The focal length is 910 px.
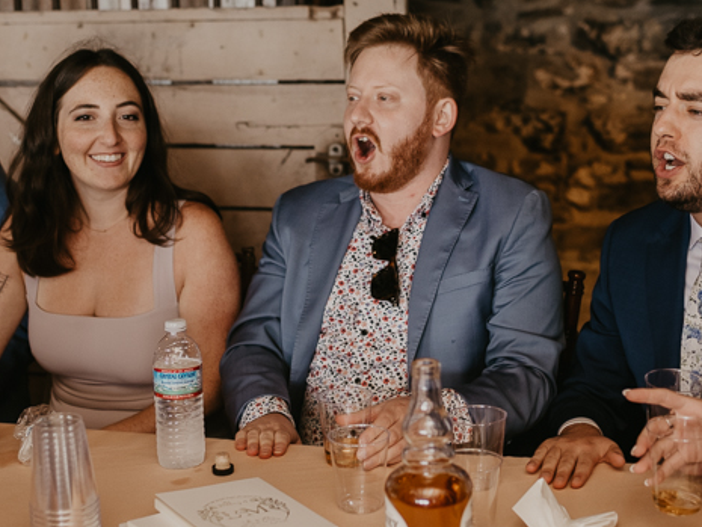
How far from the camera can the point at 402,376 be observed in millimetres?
2180

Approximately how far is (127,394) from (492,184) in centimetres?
106

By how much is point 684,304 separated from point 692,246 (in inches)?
5.4

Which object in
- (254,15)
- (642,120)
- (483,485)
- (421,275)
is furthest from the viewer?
(642,120)

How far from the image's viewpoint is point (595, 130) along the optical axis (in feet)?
17.1

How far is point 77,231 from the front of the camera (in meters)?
2.46

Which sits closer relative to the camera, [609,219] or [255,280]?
[255,280]

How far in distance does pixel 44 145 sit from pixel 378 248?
930mm

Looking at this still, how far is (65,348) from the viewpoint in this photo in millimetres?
2380

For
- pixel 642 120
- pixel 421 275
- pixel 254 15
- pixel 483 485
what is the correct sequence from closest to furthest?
pixel 483 485 < pixel 421 275 < pixel 254 15 < pixel 642 120

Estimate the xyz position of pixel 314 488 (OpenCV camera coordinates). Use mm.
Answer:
(-56, 361, 1495)

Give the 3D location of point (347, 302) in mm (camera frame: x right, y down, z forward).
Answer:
(-5, 95, 2239)

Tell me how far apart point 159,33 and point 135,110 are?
3.03ft

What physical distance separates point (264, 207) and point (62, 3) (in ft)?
3.58

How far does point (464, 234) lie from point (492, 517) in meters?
1.01

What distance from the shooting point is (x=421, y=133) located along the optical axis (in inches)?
87.3

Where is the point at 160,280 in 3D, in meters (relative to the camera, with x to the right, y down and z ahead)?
(-0.48, 0.04, 2.37)

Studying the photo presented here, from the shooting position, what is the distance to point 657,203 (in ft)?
6.88

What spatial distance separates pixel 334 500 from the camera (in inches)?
57.0

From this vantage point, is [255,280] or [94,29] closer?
[255,280]

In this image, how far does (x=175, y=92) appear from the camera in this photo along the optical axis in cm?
328

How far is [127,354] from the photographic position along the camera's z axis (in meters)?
2.35
